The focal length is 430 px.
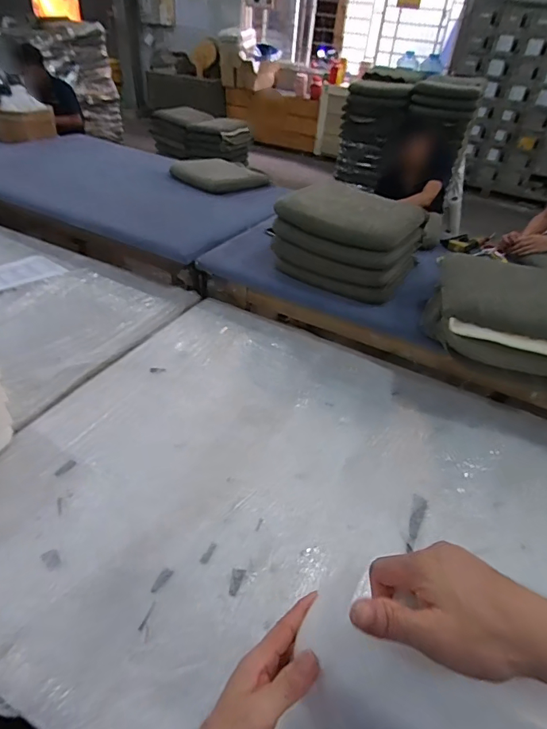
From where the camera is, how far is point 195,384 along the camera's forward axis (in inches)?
49.98

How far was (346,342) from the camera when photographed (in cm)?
163.8

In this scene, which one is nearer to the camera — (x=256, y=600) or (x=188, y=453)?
(x=256, y=600)

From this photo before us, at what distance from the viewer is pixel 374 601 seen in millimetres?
311

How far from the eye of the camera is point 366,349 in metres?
1.61

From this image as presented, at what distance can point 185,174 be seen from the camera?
220.4 centimetres

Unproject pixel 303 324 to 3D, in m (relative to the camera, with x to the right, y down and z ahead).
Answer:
(0.117, -0.155, 1.673)

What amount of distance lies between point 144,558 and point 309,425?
529 mm

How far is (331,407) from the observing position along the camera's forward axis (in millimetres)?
1244

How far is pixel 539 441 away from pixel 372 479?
1.613 ft

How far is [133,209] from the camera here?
2.09 meters

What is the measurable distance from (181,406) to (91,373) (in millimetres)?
312

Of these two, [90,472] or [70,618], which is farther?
[90,472]

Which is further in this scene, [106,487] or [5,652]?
[106,487]

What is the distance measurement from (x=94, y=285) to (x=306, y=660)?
153.3 centimetres

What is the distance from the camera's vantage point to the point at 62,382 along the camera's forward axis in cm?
122.0

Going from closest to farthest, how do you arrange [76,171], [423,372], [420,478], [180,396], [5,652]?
[5,652], [420,478], [180,396], [423,372], [76,171]

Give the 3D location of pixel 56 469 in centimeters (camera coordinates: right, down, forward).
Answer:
(-49.9, 24.2, 99.1)

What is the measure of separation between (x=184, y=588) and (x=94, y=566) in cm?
18.0

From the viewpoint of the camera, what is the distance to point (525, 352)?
3.713 ft

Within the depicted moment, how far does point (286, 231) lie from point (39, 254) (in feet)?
3.46

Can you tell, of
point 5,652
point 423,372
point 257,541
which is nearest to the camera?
point 5,652

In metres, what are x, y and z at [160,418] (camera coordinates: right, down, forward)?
(-0.302, 0.145, 1.150)
